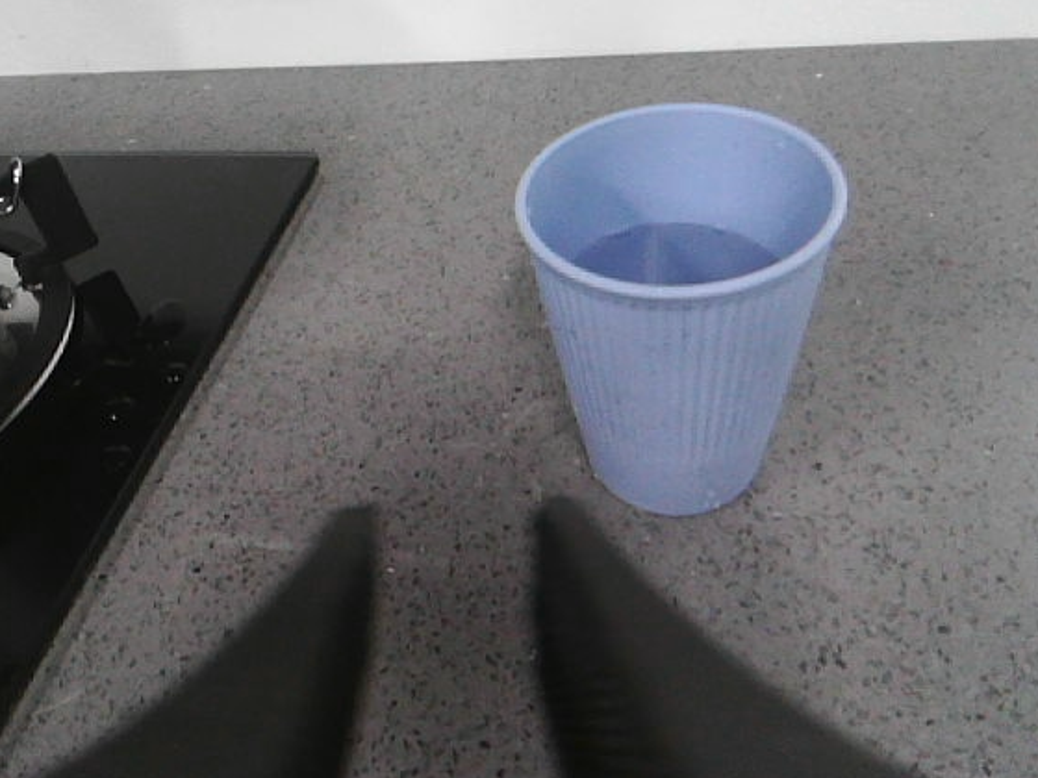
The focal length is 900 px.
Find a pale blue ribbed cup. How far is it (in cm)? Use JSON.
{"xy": [675, 326], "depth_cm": 21.4}
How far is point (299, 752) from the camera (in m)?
0.081
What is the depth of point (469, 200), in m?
0.434
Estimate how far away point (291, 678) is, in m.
0.090
